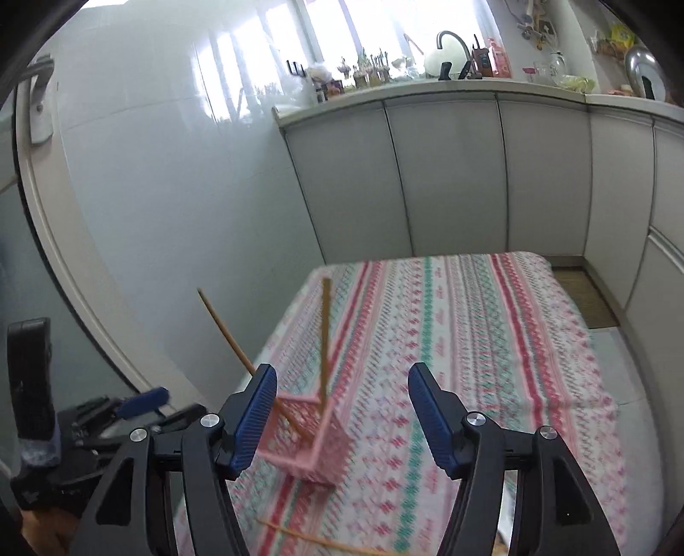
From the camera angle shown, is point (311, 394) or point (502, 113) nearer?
point (311, 394)

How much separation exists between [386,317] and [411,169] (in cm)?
63.5

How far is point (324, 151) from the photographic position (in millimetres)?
879

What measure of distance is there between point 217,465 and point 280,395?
0.710 ft

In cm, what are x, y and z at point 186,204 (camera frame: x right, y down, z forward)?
(-36.6, -22.5, 50.4)

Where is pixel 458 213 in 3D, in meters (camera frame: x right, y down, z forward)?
(0.432, -0.330, 0.888)

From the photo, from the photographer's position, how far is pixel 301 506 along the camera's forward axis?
24.2 centimetres

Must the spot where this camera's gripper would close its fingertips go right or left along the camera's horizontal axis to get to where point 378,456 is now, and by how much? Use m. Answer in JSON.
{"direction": "right", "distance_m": 0.042}

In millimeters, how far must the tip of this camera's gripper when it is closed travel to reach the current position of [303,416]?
180

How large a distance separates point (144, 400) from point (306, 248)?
3.043ft

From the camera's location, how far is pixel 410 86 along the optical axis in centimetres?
63.4

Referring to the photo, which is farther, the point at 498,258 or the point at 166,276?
the point at 498,258

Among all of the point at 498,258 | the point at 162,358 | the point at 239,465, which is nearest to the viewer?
the point at 239,465

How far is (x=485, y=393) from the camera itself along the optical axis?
306mm

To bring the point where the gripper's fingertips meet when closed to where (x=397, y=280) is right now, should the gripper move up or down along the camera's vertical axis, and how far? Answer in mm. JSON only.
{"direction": "up", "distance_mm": 81}

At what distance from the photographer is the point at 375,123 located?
767 mm

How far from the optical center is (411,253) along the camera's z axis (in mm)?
1055

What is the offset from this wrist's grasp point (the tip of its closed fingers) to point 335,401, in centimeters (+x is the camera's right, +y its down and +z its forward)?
(-1.3, 10.7, 23.0)

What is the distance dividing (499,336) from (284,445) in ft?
1.171

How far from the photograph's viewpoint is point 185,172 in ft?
1.605

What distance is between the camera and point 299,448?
0.306 metres

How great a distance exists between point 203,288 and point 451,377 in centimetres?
55.6

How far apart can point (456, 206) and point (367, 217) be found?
35.6cm

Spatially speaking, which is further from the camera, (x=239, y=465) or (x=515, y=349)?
(x=515, y=349)

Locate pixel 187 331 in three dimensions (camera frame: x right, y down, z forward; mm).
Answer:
(-352, 69, 518)

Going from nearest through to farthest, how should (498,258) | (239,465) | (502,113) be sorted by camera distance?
(239,465)
(498,258)
(502,113)

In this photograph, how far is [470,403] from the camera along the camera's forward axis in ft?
0.969
